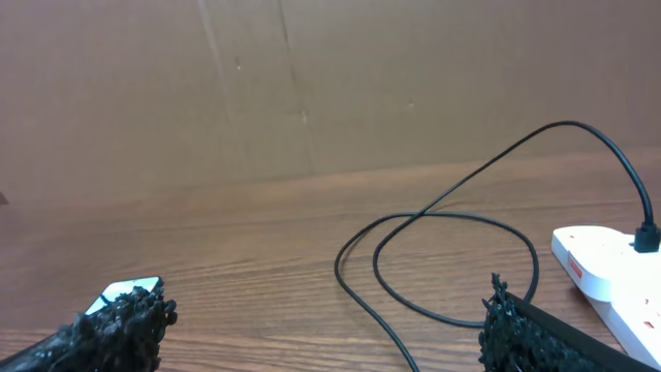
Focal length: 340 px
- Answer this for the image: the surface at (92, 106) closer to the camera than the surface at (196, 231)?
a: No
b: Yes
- a
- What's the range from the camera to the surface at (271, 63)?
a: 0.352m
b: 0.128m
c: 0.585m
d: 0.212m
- c
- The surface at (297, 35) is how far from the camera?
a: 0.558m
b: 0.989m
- a
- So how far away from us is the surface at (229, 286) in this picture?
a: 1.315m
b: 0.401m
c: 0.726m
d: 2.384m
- b
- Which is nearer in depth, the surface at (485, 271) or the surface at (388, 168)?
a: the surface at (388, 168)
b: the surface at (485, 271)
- b
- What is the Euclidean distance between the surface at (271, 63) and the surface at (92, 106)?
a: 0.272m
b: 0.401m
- b
